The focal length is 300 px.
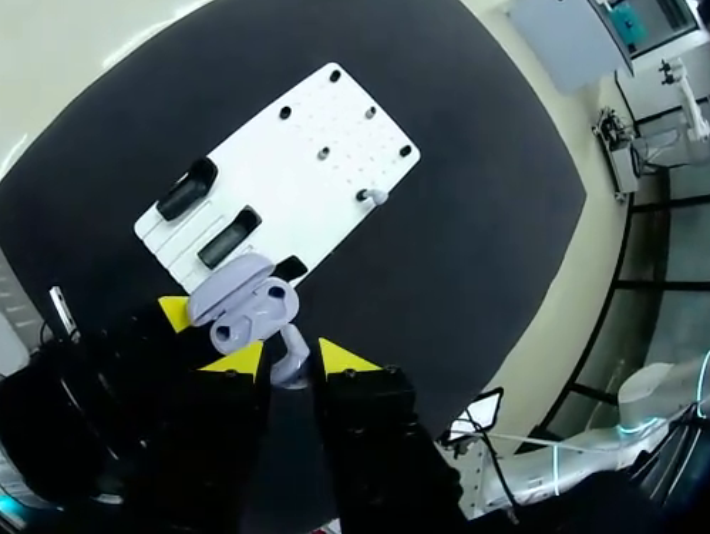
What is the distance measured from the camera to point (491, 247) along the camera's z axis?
0.397m

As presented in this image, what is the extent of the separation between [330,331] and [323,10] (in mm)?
414

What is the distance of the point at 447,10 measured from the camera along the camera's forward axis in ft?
1.237

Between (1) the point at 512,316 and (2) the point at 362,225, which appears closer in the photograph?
(2) the point at 362,225

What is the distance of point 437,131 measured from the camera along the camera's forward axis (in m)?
0.359

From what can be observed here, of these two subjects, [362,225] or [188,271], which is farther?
[362,225]

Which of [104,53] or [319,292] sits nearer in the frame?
[319,292]

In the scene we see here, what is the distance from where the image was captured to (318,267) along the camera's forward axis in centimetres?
30.8

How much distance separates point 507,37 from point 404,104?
195.4 cm

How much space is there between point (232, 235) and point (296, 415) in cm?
20.9

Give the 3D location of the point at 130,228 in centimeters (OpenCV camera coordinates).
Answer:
(-22.2, -3.4, 23.8)

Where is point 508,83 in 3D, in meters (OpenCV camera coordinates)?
(0.298, -0.315, 0.422)

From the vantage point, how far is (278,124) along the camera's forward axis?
28.2 centimetres

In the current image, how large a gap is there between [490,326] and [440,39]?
44.5 centimetres

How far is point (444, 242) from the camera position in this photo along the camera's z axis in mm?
365

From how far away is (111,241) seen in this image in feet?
0.755

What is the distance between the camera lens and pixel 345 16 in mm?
310
